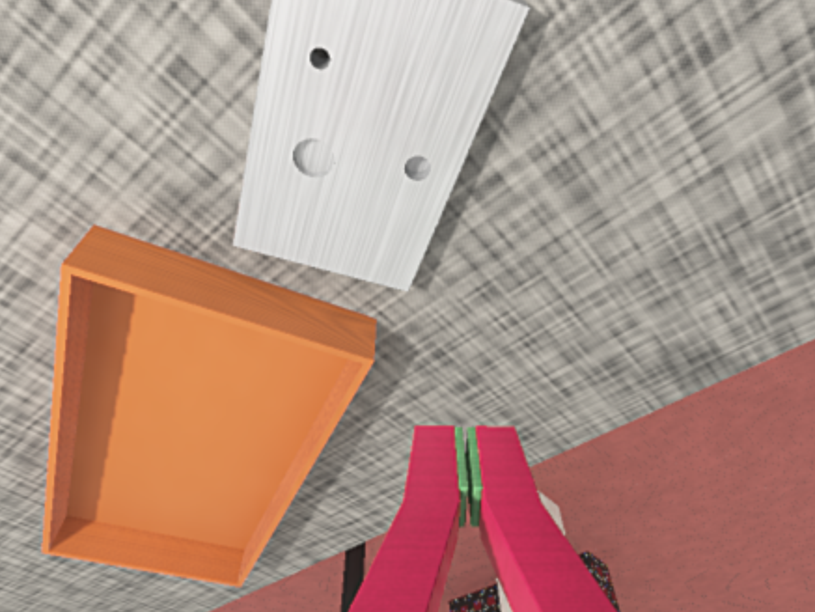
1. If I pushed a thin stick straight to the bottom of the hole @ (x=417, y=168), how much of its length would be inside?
0.8 cm.
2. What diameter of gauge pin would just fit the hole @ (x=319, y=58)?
0.7 cm.
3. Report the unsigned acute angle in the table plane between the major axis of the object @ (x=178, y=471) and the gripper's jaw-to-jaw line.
65 deg.
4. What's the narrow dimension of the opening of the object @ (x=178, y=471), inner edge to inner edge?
12.6 cm.
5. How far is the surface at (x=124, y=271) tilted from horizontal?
89 deg.
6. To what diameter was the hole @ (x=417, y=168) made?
1.0 cm.
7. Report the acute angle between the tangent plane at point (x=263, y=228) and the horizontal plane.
0 deg.
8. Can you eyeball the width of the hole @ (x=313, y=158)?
1.6 cm.
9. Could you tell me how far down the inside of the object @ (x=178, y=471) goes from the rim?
2.6 cm.
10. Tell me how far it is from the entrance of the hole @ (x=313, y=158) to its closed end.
0.4 cm.
